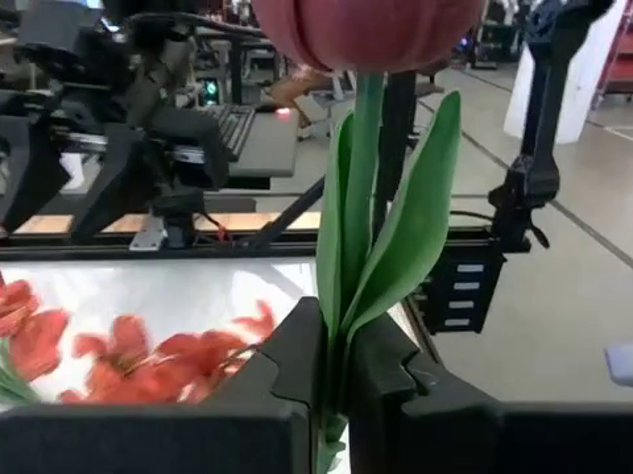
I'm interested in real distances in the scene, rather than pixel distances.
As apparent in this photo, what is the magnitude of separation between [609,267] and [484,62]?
469.4 cm

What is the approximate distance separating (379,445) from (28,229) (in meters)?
0.918

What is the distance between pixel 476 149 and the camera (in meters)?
3.902

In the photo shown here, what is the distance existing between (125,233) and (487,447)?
0.823m

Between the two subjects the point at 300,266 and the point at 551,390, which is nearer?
the point at 300,266

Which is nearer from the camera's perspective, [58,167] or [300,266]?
[58,167]

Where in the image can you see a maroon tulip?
[368,30]

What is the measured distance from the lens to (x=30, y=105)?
0.951ft

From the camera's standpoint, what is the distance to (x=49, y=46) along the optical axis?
0.792ft

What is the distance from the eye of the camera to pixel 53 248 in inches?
28.73

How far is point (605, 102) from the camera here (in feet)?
17.297

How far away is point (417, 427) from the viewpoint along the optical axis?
51 mm

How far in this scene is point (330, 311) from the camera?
93 mm

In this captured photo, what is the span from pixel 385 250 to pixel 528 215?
0.765 m

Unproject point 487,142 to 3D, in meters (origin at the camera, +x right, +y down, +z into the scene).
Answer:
(1.564, -0.867, 4.049)

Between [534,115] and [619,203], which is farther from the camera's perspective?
[619,203]

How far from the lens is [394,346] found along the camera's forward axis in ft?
0.253

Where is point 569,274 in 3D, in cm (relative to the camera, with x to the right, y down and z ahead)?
(125.3, 18.8, 220.5)
